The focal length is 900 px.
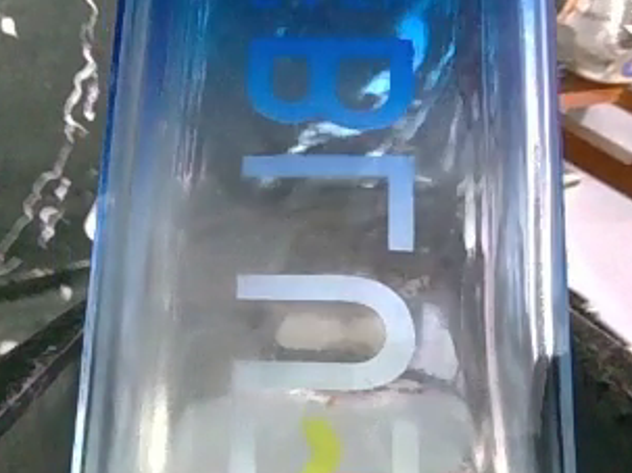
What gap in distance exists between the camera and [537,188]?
11.2 centimetres

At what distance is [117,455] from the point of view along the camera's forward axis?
0.345 feet

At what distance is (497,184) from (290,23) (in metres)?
0.033

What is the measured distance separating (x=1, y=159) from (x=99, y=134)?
38 millimetres

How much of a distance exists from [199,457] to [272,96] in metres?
0.044

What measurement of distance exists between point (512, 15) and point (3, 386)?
3.32 inches

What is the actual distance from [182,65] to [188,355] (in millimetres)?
35

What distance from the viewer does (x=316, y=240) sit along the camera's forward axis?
0.110m

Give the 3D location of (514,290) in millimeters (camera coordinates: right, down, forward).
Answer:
(24, 6, 109)

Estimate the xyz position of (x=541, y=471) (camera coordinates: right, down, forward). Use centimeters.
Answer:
(2.6, 2.7, 10.6)

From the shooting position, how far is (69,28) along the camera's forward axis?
278 mm

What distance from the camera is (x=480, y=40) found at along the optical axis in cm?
11.5

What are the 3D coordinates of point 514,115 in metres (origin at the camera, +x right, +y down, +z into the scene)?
(0.025, -0.015, 0.113)

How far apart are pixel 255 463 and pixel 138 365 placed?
0.018 m

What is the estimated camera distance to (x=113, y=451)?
4.14 inches

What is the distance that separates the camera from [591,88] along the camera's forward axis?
56.8 centimetres

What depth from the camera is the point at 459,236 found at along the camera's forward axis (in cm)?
11.0

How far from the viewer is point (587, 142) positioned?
0.458m
